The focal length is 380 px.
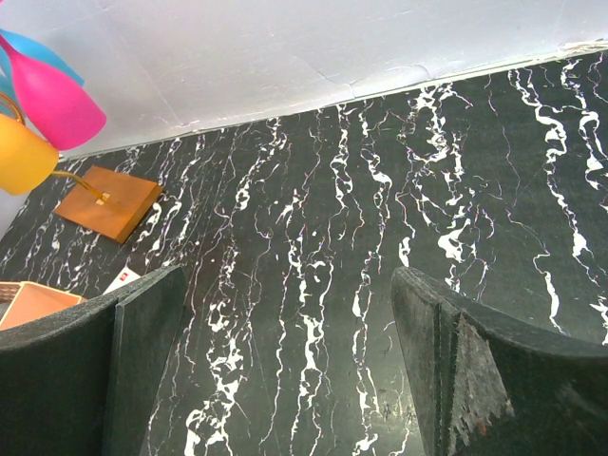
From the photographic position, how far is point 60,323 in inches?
3.29

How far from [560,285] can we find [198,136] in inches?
24.72

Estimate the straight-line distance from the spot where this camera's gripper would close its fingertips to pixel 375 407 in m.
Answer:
0.28

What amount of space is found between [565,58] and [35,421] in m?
0.67

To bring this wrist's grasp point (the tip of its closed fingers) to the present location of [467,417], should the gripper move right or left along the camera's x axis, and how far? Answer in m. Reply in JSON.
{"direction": "right", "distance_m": 0.046}

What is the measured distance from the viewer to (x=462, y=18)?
53.0cm

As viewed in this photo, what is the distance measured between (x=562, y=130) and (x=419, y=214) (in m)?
0.21

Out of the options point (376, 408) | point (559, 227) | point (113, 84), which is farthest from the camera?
point (113, 84)

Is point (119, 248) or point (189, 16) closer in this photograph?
point (189, 16)

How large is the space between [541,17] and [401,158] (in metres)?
0.28

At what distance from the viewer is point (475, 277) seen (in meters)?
0.40

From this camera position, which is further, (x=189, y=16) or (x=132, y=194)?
(x=132, y=194)

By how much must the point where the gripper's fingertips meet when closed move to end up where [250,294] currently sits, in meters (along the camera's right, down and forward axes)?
(-0.063, 0.066, 0.337)

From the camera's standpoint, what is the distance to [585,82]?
487mm

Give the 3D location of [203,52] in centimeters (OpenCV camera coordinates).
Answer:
(-16.8, -29.8, 62.0)

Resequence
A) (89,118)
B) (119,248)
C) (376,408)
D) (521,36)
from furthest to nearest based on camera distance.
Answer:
(119,248)
(521,36)
(89,118)
(376,408)

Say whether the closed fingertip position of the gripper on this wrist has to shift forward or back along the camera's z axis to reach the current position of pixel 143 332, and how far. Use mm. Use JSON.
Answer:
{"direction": "back", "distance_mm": 37}

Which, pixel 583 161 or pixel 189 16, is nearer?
pixel 583 161

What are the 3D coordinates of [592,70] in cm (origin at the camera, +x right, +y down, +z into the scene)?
(38.3, -21.4, 49.3)

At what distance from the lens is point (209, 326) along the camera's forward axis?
0.48m

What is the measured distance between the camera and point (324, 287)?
456 mm

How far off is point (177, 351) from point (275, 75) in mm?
462

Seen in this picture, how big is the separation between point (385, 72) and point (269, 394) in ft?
1.68

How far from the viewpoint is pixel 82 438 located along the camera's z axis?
0.268 feet

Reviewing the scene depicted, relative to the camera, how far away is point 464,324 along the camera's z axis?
0.09 metres

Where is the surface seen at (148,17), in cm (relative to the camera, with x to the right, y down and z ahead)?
(-24.6, -33.7, 58.3)

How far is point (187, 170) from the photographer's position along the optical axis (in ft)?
2.21
